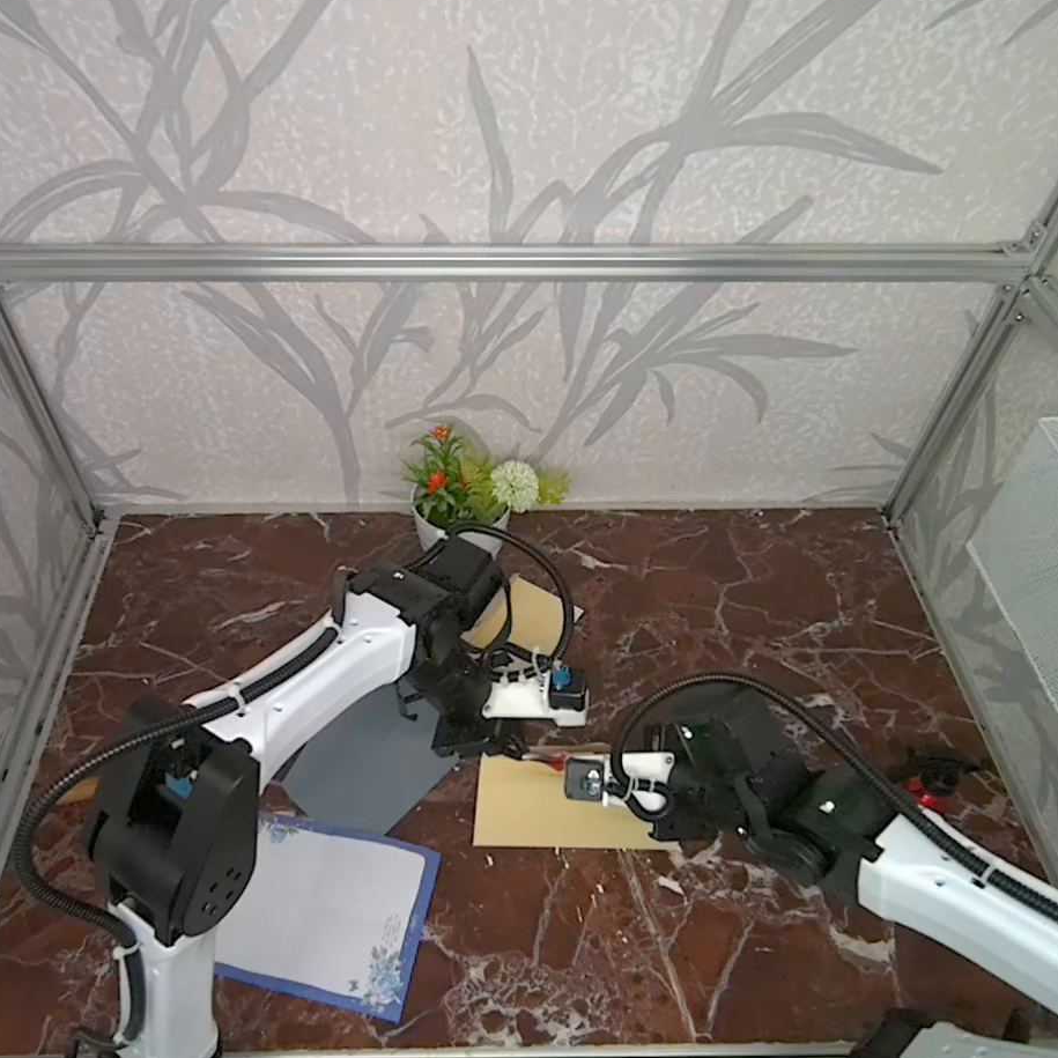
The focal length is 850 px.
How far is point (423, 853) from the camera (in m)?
0.899
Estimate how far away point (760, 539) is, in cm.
119.7
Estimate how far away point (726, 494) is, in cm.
126.7
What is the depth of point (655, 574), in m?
1.162
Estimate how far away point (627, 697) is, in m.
1.032
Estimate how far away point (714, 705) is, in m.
0.618
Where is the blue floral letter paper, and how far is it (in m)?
(338, 917), 0.859 m
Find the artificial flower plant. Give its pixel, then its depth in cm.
(448, 478), 104.4 cm
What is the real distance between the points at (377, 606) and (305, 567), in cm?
55.0
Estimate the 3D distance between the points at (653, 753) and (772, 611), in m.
0.474
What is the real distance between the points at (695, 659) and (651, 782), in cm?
41.3
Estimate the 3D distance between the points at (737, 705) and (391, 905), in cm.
44.2
